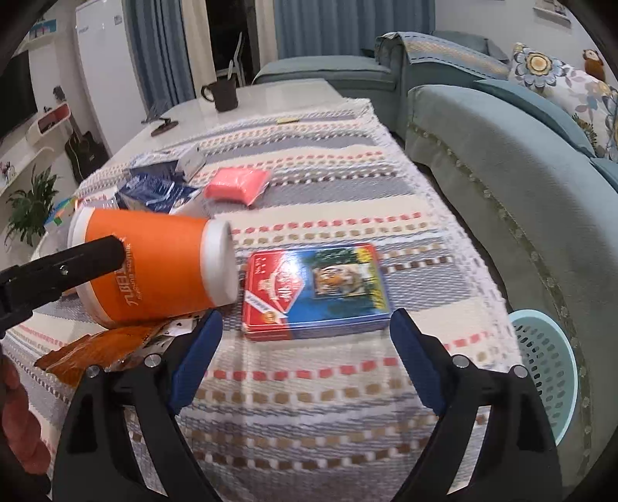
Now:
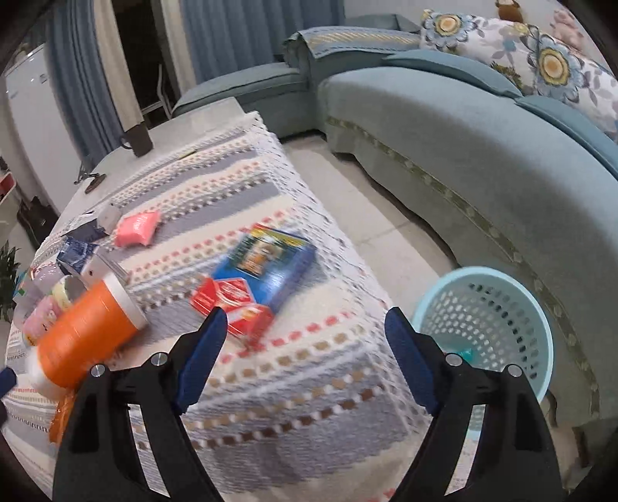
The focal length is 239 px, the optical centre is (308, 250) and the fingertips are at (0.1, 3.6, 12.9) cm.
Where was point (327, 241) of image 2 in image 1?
[466, 257]
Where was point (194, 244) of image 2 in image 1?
[318, 220]
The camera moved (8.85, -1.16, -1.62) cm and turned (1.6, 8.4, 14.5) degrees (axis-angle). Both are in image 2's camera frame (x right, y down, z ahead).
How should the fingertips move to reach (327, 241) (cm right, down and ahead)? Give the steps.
In image 1: (466, 257)
Lens distortion: too large to triangulate
Depth ≈ 20.3 cm
Right of the camera = (x - centre x) · depth / focal length = (327 - 308) · 20.3 / 239 = 1.6 cm
Down from the camera = (y - centre y) · depth / focal length = (241 - 250) · 20.3 / 239 = -0.8 cm
Offset = (right, down, depth) - fingertips = (1.6, -0.8, 20.3) - (0.1, 3.6, 12.9) = (1.5, -4.4, 7.4) cm
If I closed now, would that point be between the fingertips? no
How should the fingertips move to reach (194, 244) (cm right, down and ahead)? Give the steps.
In image 1: (318, 220)
Lens distortion: too large to triangulate
Depth ≈ 22.3 cm
Right of the camera ≈ -11.6 cm
Down from the camera ≈ -0.7 cm
Offset = (right, down, depth) - fingertips = (-11.6, -0.7, 22.3) - (0.1, 3.6, 12.9) = (-11.7, -4.3, 9.4) cm
If I closed now, would that point be between the fingertips? no
